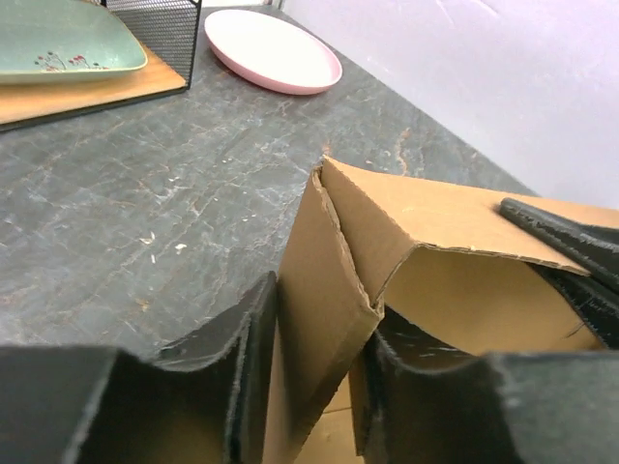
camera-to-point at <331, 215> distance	11.3 centimetres
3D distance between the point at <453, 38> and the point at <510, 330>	52.9 centimetres
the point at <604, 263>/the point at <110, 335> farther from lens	the point at <110, 335>
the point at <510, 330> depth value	23.6 centimetres
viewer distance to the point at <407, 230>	8.7 centimetres
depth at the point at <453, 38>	59.9 centimetres
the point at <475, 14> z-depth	56.9 centimetres
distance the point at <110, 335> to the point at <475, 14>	63.6 centimetres
